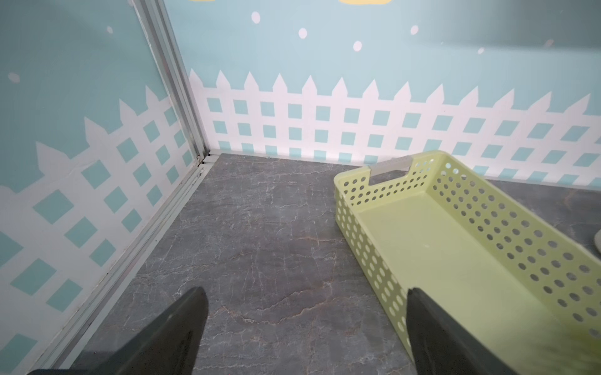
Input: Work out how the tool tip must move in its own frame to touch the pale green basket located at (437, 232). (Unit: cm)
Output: right 21.4, down 13.0, forward 20.0
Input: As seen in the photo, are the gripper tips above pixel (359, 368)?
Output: yes
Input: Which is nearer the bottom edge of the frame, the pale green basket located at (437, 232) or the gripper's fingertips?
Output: the gripper's fingertips
